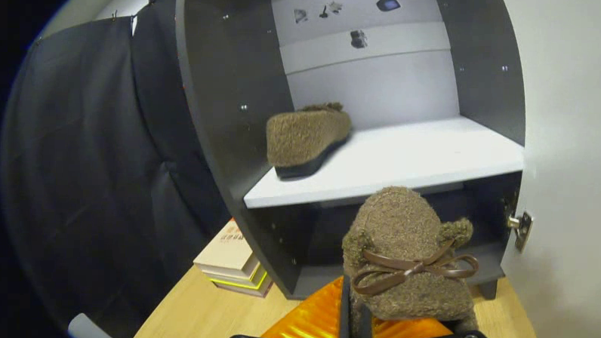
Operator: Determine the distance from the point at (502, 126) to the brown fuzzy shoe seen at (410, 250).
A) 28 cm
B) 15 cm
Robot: A
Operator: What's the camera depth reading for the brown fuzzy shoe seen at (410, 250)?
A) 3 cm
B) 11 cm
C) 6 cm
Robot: B
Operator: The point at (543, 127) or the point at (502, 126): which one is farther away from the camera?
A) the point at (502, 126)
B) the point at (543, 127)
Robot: A
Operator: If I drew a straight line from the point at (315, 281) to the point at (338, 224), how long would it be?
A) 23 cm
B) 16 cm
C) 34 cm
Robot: B
